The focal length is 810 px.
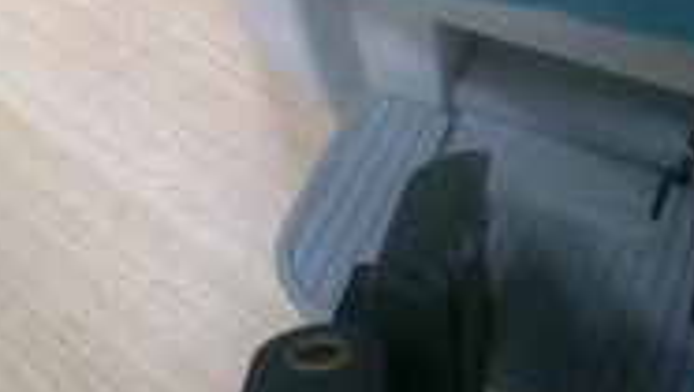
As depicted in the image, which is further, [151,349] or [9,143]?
[9,143]

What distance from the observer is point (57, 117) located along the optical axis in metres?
0.160

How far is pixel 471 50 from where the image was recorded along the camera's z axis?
109 mm

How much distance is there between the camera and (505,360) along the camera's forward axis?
0.305 feet

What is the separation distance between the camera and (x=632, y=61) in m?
0.091

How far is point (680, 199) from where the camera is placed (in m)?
0.097

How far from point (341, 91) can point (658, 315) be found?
0.181ft

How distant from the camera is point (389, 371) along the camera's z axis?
7.1 cm

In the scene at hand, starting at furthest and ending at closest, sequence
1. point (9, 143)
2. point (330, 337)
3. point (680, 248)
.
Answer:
point (9, 143) → point (680, 248) → point (330, 337)

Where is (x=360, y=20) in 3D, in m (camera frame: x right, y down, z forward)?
(0.002, -0.025, 0.119)

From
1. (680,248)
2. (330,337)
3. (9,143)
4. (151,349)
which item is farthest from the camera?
(9,143)

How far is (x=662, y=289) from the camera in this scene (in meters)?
0.092

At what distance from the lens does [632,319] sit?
0.300 ft

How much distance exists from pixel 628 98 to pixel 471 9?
2.4 cm

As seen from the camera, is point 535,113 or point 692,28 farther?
point 535,113

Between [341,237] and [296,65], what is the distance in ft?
0.092

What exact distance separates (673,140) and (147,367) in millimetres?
82

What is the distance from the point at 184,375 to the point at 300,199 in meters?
0.036

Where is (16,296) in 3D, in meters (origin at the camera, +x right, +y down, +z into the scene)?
(-0.049, 0.015, 0.139)

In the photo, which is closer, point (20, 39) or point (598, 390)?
point (598, 390)

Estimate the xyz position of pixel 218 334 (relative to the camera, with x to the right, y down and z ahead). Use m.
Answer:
(-0.018, 0.021, 0.129)

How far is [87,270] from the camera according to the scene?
14.0 centimetres
